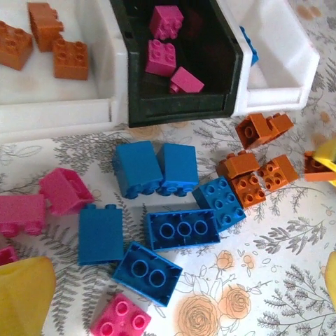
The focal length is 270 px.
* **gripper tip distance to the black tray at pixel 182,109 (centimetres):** 20.0
